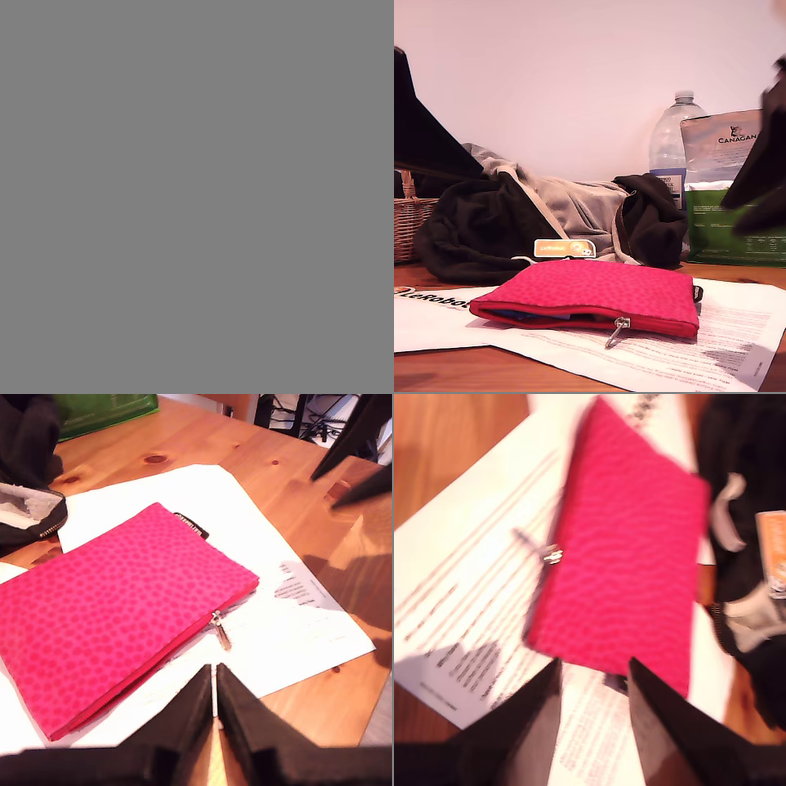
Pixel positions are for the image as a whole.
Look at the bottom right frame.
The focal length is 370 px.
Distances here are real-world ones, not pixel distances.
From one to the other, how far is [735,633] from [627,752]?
0.178 m

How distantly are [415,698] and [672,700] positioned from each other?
0.144 m

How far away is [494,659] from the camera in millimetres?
217

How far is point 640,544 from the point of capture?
27.4cm

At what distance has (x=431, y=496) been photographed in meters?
0.215

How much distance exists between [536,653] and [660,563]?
11.7 centimetres

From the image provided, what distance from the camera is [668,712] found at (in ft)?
0.299

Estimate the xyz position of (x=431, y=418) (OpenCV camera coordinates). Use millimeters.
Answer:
(-96, -104, 226)

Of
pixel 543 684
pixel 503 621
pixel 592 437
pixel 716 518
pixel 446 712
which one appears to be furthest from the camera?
pixel 716 518

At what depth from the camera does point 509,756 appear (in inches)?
2.89

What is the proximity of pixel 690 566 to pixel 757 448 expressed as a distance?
25.7 cm

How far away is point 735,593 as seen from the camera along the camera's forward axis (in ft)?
1.322

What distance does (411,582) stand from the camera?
0.646 ft

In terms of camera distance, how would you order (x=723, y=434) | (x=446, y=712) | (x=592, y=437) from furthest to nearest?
(x=723, y=434)
(x=592, y=437)
(x=446, y=712)

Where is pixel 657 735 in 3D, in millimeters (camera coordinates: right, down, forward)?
(17, 37, 94)

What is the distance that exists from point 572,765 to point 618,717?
0.164 feet

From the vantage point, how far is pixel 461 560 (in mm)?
217

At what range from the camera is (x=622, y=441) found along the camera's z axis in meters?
0.294

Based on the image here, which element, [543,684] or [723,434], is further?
[723,434]

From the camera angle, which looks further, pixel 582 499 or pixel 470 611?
pixel 582 499

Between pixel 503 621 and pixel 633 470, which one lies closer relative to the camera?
pixel 503 621

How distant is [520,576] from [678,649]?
132 millimetres

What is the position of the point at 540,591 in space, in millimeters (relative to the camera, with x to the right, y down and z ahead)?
(-33, 1, 248)
